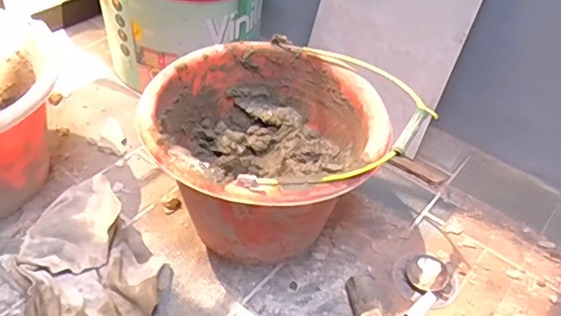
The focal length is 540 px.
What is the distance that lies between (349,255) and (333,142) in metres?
0.154

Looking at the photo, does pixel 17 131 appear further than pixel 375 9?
No

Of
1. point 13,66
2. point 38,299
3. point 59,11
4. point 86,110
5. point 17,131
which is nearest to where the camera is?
point 38,299

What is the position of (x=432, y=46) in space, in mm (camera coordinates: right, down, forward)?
(223, -164, 790)

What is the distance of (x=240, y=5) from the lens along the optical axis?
85.7 centimetres

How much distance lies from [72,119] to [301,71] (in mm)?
405

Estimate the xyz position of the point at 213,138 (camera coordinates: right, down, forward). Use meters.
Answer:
(-0.093, -0.027, 0.748)

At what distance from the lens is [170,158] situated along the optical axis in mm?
565

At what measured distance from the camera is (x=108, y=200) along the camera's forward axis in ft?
2.222

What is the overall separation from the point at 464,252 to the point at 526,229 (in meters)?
0.113

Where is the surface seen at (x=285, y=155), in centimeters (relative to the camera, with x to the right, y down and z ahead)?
(0.6, -0.3, 70.1)

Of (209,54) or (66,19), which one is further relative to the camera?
(66,19)

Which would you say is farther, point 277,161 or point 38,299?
point 277,161

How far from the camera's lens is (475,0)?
0.754m

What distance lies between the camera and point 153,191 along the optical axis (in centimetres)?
77.8

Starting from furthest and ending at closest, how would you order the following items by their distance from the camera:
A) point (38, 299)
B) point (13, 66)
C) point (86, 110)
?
point (86, 110) → point (13, 66) → point (38, 299)

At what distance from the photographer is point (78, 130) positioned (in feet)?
2.855

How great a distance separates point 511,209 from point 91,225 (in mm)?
606

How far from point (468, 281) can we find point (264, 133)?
34.0 centimetres

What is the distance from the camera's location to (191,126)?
728 millimetres

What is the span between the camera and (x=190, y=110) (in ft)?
2.368

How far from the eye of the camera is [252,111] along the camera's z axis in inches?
30.34

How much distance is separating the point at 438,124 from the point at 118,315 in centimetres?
62.5
